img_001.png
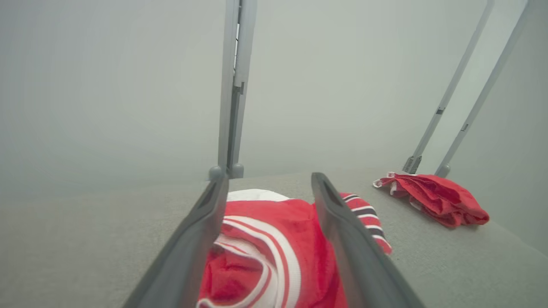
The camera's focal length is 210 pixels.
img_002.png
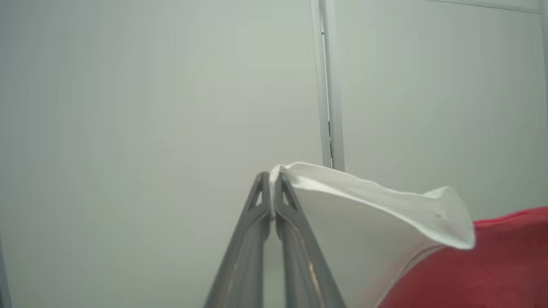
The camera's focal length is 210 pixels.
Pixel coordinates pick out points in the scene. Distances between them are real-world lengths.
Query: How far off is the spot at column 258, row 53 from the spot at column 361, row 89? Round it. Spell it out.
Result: thirty-five centimetres
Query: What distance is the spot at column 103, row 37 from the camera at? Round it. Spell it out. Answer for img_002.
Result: fifty-six centimetres
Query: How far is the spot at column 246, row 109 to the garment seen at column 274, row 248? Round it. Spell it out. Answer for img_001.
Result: fifty-three centimetres
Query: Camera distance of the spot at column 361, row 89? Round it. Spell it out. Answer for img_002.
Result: sixty-eight centimetres
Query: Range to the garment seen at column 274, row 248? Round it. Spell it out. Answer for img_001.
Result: fifteen centimetres
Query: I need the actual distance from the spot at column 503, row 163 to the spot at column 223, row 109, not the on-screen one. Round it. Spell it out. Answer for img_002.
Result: one hundred four centimetres
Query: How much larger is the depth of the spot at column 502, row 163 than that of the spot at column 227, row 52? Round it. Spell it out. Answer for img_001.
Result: thirty centimetres
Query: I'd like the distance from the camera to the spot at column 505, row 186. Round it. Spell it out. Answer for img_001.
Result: eighty-one centimetres
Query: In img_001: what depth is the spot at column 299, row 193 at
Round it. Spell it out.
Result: thirty-seven centimetres
